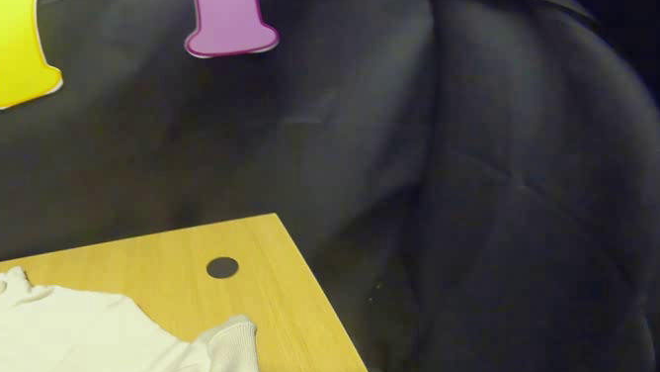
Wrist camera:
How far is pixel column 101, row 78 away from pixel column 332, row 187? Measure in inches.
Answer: 20.1 in
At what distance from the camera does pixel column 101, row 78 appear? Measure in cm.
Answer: 39.8 cm
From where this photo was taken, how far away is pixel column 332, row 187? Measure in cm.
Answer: 69.3 cm
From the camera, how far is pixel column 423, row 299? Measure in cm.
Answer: 69.5 cm
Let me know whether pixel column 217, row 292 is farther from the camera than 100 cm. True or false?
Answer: false
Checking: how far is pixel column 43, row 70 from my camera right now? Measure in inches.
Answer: 13.2 in
